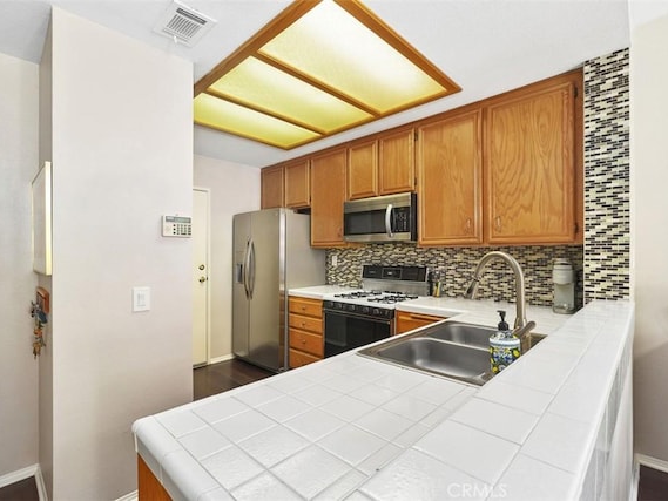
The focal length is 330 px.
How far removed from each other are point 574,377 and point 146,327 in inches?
75.1

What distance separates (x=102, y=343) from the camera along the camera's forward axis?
5.44 feet

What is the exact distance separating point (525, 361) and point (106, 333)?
1.84m

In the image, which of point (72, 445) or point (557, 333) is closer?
point (557, 333)

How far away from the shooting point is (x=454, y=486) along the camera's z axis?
371 millimetres

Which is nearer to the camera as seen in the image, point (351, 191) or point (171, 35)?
point (171, 35)

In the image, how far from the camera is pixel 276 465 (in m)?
0.59

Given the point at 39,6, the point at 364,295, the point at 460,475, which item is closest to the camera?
the point at 460,475

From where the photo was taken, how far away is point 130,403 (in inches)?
68.6

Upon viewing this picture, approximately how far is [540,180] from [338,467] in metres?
2.25

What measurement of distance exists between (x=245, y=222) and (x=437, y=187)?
7.33ft

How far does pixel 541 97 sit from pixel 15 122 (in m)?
3.27

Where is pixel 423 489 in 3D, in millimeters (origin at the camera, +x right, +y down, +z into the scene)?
(100, 269, 371)

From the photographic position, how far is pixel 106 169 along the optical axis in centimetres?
168

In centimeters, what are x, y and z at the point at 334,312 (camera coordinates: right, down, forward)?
(0, 57, 302)

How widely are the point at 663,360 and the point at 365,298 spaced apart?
198 cm

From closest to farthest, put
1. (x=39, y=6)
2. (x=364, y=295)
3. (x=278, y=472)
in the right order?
1. (x=278, y=472)
2. (x=39, y=6)
3. (x=364, y=295)

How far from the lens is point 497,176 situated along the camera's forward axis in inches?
93.6

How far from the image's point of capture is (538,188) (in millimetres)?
2190

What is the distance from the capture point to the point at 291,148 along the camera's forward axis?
3.58 m

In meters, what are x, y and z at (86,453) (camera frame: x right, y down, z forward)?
(-1.20, 0.98, 1.60)

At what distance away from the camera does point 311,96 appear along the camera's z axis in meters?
2.46
